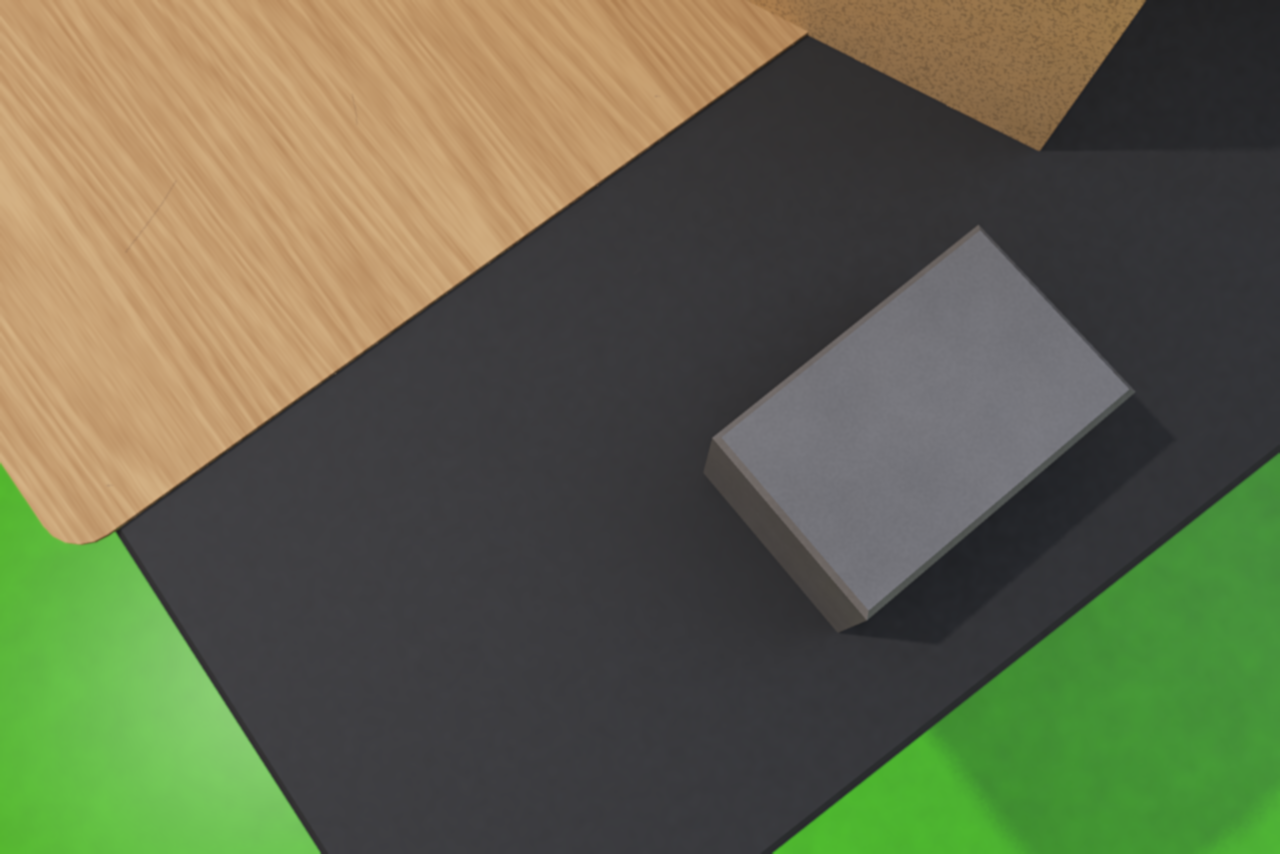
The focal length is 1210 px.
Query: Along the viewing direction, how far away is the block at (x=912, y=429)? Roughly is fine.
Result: 0.26 metres.
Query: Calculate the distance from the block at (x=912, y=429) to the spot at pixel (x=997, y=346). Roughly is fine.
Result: 0.03 metres.
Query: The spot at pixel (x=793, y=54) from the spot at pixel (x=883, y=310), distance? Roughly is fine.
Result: 0.10 metres.
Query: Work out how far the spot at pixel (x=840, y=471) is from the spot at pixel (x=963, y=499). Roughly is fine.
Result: 0.03 metres.
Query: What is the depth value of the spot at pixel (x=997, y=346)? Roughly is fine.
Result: 0.27 metres.
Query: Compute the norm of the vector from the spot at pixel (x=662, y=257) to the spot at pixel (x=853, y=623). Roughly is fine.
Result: 0.11 metres.
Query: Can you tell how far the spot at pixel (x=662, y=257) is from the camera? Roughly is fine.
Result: 0.31 metres.
